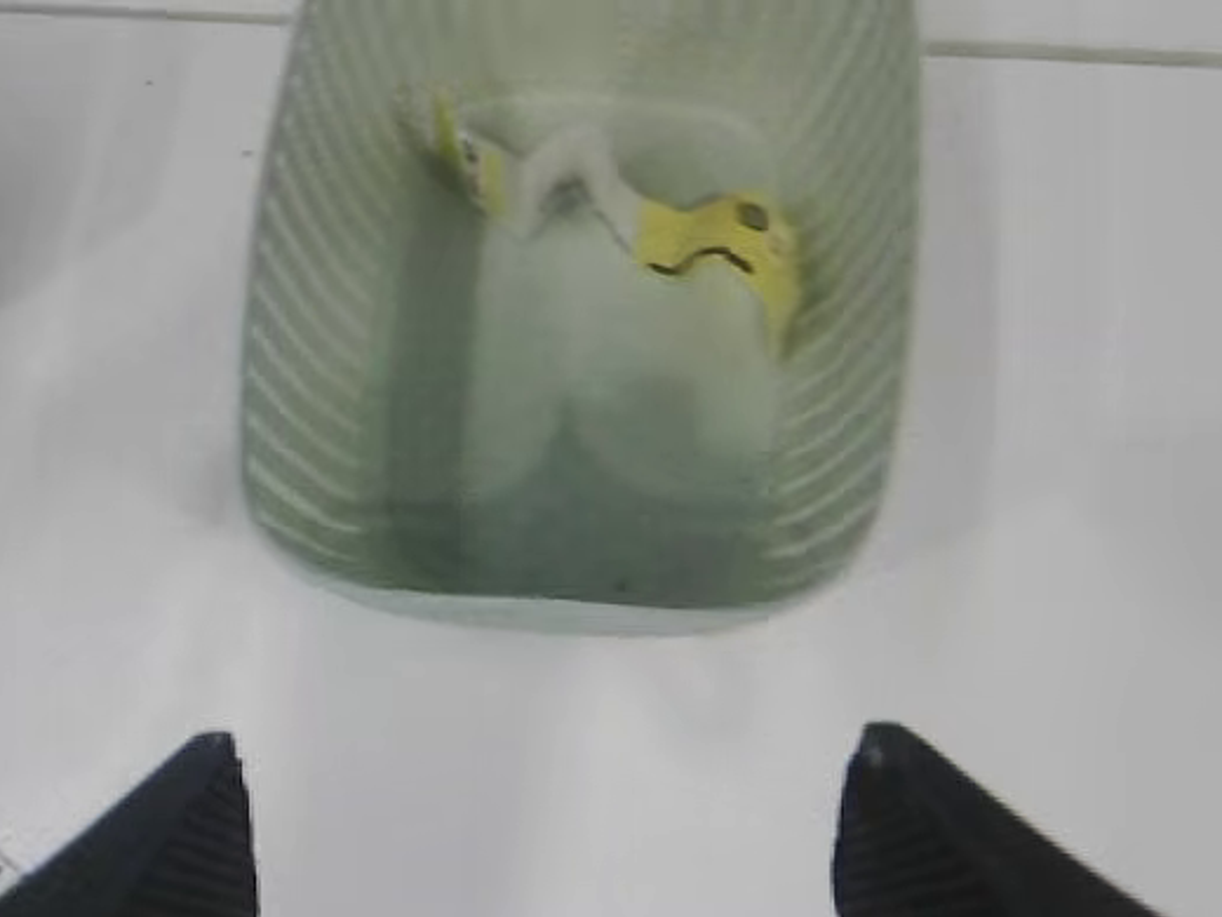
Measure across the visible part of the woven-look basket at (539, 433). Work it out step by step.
Actual span ≈ 15.5 cm
Edge pixels: (247, 315), (908, 315)
Span in the image = 908 − 247 = 661 px
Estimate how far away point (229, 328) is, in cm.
36.9
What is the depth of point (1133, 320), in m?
0.353
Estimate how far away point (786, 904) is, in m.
0.317
